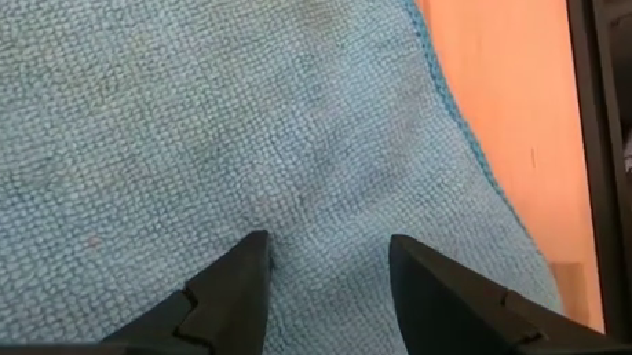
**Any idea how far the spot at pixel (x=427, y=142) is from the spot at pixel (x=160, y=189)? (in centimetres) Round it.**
8 cm

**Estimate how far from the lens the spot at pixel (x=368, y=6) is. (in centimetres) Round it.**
13 cm

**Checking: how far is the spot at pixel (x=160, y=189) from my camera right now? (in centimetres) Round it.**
10 cm

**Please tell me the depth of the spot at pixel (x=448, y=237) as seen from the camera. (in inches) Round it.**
5 in

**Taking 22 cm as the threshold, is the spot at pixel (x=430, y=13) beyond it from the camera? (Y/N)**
N

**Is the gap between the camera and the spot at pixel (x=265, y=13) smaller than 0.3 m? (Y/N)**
Y

